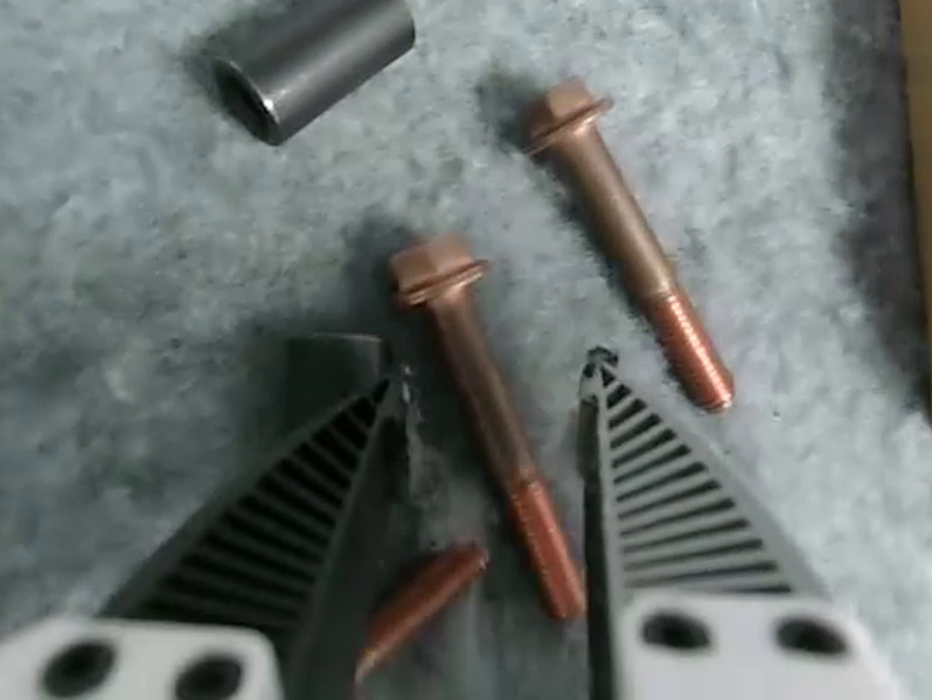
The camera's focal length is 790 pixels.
Width of the loose sleeve please.
1.9 cm

How far is the loose sleeve at pixel (317,55) to the bolt at pixel (488,420)?
7.1 cm

Give me the longest visible dimension of the loose sleeve.
3.7 cm

